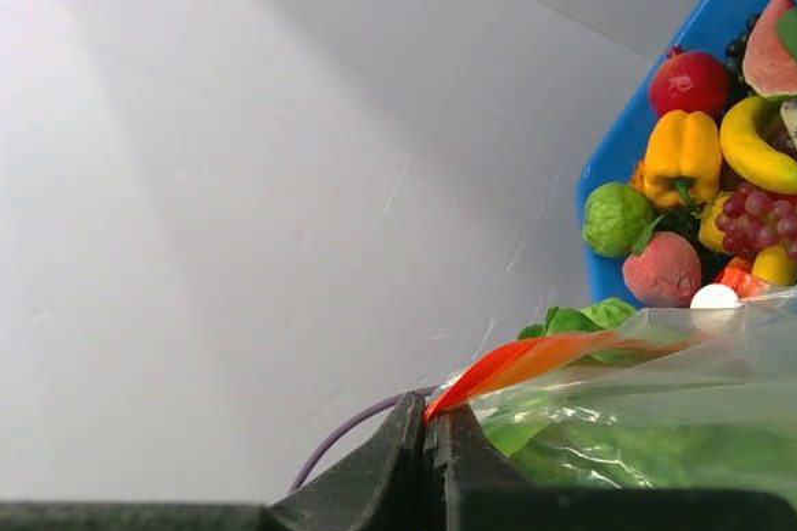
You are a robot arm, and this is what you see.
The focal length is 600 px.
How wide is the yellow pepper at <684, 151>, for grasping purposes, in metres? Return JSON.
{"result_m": 0.067}
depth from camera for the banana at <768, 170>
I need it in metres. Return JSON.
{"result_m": 0.486}
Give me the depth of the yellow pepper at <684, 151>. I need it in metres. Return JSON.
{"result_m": 0.539}
